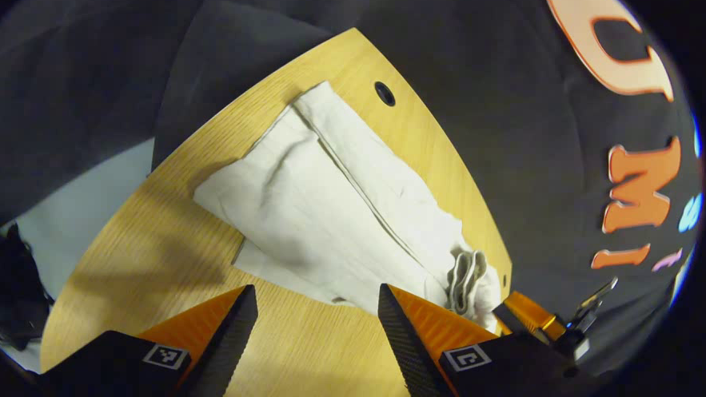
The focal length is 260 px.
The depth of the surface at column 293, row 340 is 20.0 cm.
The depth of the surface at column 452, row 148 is 57.7 cm.
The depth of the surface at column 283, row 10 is 31.1 cm.
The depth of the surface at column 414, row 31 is 36.9 cm.
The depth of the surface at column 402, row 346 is 9.7 cm.
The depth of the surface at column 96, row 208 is 51.9 cm.
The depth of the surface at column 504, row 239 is 78.8 cm.
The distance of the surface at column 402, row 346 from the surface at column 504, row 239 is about 87.0 cm.
